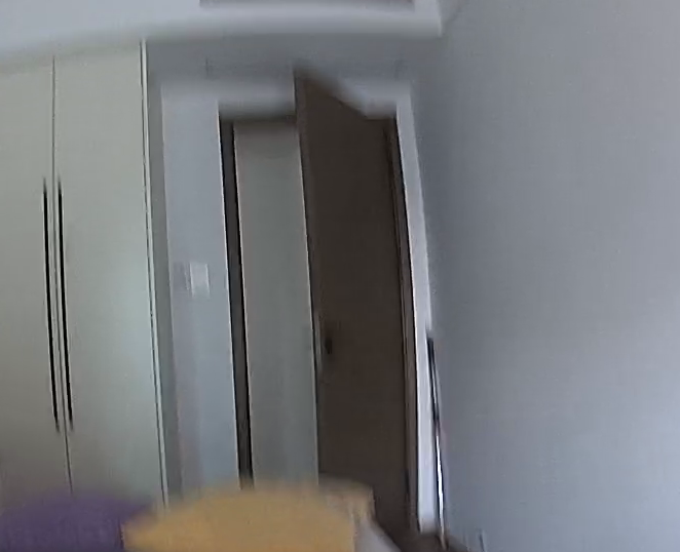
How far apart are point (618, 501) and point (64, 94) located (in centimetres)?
265.5

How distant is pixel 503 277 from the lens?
224.8 cm

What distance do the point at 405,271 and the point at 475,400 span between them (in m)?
0.742

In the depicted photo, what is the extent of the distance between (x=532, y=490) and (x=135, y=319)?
5.573 ft

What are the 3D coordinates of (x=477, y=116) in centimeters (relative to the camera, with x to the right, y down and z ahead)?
(54.2, -64.0, 239.5)

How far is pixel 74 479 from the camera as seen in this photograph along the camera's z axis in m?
2.407

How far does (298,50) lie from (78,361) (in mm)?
1712

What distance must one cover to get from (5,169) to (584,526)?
8.696 ft

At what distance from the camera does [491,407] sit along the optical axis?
234.4 centimetres

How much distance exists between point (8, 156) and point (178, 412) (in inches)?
56.94

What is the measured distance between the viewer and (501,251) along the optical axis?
2263 millimetres

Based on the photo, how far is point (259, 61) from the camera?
292.4 centimetres

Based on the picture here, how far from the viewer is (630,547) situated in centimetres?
141.7

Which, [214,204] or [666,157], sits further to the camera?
[214,204]

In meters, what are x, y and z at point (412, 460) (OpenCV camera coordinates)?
(0.347, 0.834, 2.838)

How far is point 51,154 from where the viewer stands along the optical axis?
2574mm

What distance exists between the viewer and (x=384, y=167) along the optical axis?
298.5 cm

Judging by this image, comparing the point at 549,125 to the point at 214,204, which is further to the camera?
the point at 214,204

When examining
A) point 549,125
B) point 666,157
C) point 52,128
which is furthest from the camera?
point 52,128

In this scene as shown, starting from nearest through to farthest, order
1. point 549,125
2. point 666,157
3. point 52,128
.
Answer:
point 666,157, point 549,125, point 52,128

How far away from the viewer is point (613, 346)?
1583 millimetres

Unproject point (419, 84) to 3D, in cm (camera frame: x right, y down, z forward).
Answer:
(40.5, -94.1, 297.7)

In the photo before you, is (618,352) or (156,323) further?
(156,323)
